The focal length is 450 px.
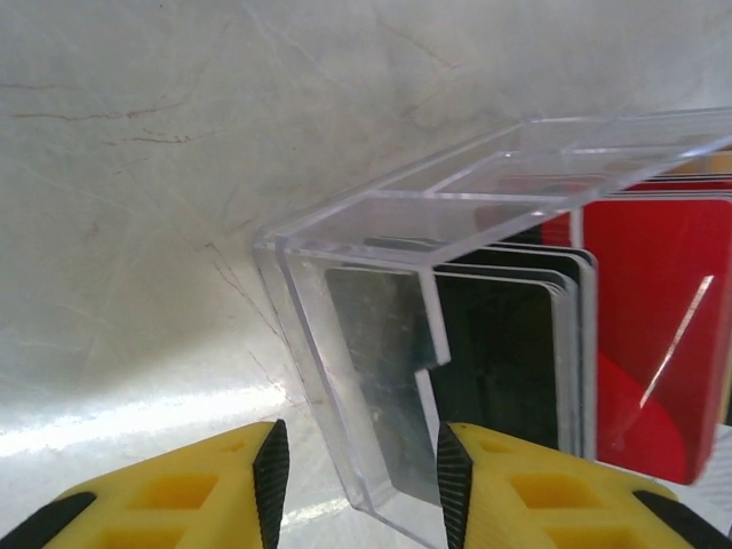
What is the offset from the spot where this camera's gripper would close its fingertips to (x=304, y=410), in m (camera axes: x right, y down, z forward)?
(-0.017, 0.004, 0.040)

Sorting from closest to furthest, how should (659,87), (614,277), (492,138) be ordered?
(614,277) → (492,138) → (659,87)

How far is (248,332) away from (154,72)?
0.063 meters

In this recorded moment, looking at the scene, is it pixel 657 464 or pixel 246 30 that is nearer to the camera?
pixel 246 30

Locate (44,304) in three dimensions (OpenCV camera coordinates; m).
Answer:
(-0.064, 0.006, 0.091)

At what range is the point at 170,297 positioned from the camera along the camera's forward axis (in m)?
0.103

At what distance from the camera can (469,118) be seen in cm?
13.2

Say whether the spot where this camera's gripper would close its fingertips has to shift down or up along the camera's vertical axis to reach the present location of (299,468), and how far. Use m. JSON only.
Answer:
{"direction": "down", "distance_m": 0.024}

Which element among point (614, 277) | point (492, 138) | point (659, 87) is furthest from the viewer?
point (659, 87)

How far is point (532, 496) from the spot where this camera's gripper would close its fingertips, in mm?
35

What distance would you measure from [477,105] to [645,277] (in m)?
0.066

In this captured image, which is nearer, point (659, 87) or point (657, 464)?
point (657, 464)

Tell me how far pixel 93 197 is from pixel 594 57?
0.519 ft

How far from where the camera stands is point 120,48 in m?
0.085

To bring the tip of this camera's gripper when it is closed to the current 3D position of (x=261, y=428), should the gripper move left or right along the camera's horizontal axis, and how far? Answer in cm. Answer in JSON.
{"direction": "left", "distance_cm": 1.9}

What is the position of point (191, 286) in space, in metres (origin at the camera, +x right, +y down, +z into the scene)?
(-0.039, 0.002, 0.105)

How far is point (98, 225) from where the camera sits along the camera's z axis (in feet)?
0.300

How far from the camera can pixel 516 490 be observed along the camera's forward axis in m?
0.068

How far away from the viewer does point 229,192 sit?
10.3 cm

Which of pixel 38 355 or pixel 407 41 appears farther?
pixel 407 41

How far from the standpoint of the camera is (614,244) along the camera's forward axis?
0.105 m

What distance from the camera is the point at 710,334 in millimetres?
102

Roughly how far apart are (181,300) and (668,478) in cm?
13.7

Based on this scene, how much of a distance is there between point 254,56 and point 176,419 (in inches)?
3.48

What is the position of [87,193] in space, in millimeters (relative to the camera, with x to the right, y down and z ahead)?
(-54, -16, 89)

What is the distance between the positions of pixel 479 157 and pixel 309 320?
0.072 metres

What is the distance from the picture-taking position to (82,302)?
0.309 ft
